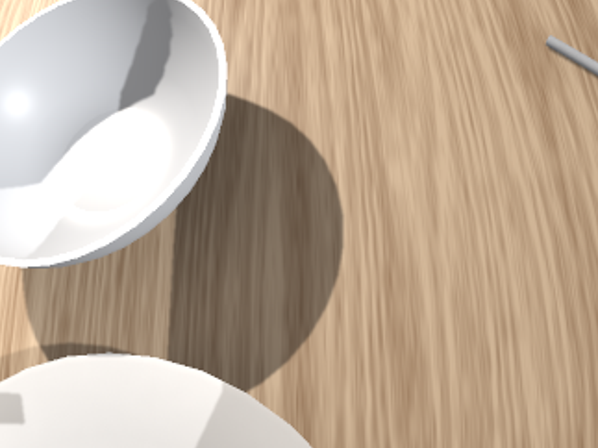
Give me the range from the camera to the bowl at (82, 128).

roughly 0.285 metres

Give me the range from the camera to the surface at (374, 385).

roughly 0.215 metres

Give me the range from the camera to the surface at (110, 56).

roughly 0.283 metres

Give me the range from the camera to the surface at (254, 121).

roughly 0.271 metres

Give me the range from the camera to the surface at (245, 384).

roughly 0.224 metres

